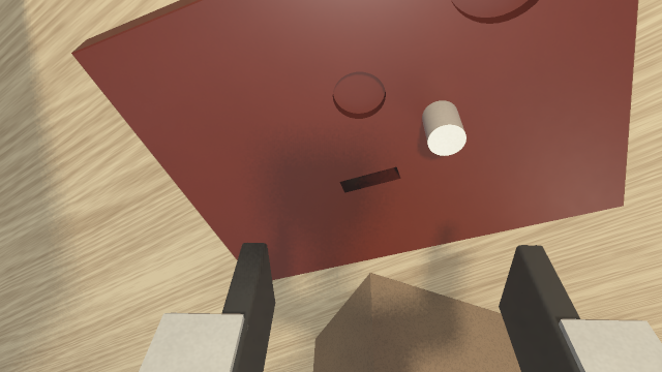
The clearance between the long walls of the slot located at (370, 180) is 0.006 m.
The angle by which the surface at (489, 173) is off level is 0°.
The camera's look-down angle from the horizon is 49°.
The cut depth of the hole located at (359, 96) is 0.004 m.
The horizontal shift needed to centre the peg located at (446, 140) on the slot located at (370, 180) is 0.039 m.
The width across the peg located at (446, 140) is 0.013 m.
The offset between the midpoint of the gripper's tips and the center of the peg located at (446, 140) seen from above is 0.023 m.
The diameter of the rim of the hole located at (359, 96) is 0.019 m.
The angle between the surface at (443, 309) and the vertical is 0°.
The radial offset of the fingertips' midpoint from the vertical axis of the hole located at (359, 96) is 0.016 m.
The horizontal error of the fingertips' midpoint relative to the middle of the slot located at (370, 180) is 0.024 m.
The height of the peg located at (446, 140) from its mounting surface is 0.015 m.
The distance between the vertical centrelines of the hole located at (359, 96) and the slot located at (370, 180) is 0.039 m.
